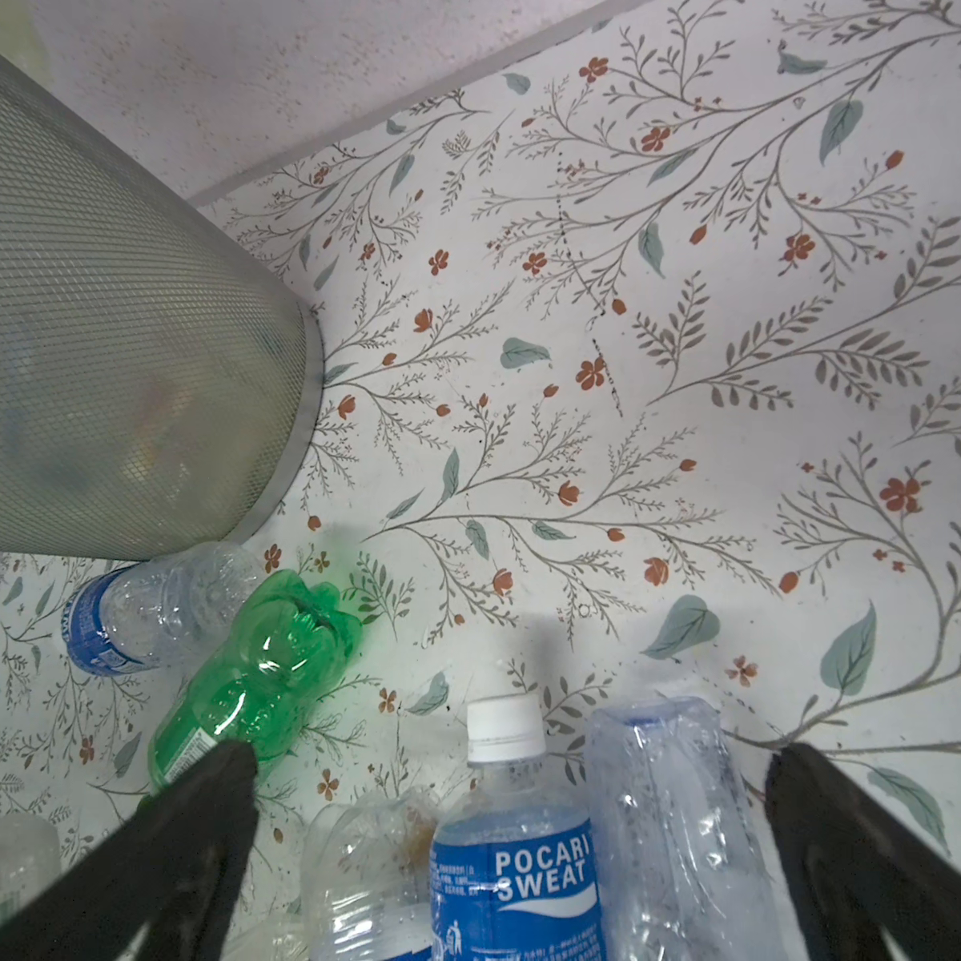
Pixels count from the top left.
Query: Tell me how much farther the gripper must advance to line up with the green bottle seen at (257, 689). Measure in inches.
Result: 5.4in
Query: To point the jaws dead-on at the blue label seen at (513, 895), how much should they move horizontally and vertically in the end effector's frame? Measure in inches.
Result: left: 0.1in / down: 4.2in
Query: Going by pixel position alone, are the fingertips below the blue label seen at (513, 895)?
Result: no
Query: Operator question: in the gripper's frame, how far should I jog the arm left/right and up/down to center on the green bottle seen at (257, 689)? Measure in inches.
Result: left: 5.3in / down: 5.1in
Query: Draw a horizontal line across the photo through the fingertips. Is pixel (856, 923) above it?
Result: no
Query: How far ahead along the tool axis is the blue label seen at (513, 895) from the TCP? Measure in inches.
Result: 1.5in
